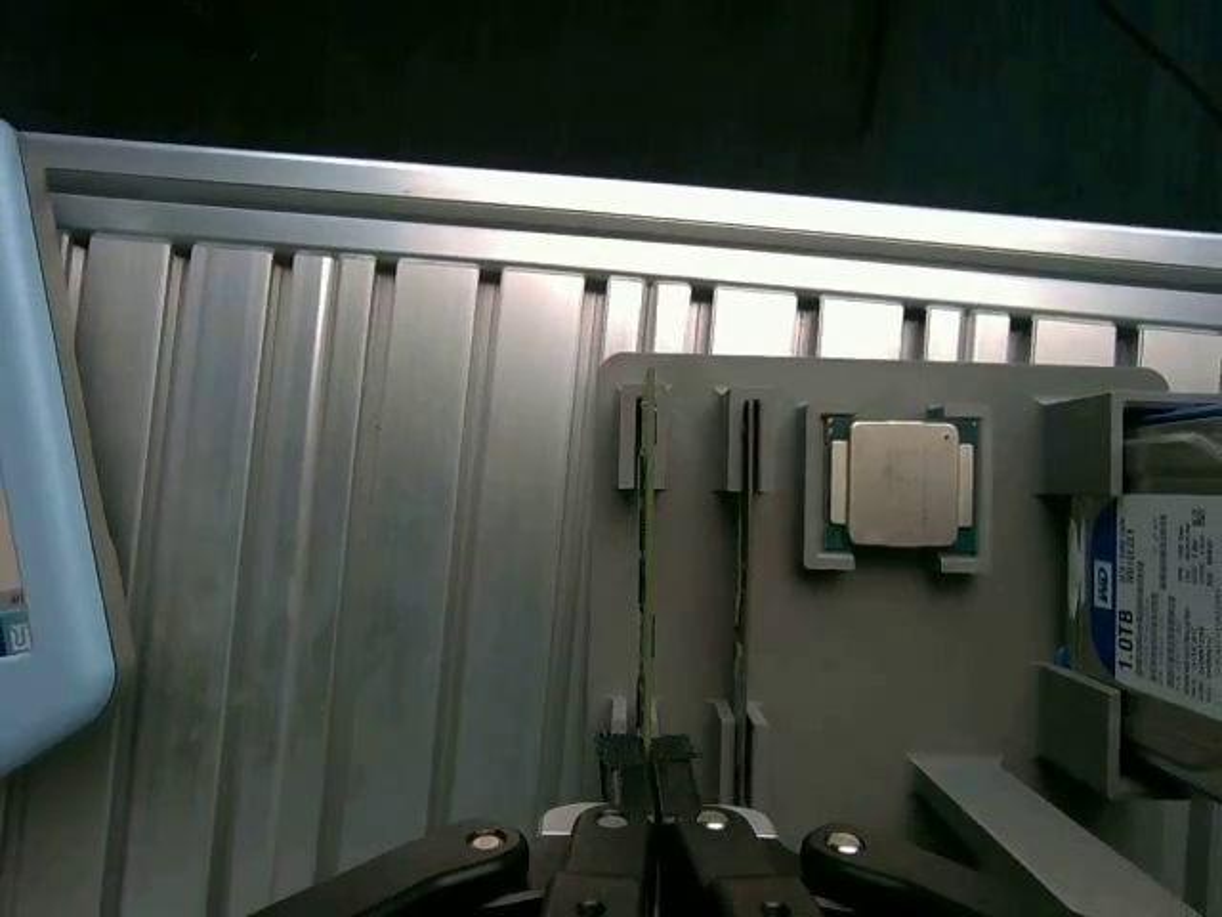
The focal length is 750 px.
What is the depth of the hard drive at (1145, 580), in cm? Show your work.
Actual span ≈ 9.9 cm
Edge pixels: (1145, 417), (1145, 747)
Span in pixels = 747 − 417 = 330 px
Depth = focal length × actual span ÷ span in pixels = 750 × 9.9 ÷ 330 = 22.5 cm
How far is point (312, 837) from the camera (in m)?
0.274
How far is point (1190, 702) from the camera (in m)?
0.204
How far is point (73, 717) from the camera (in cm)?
23.8
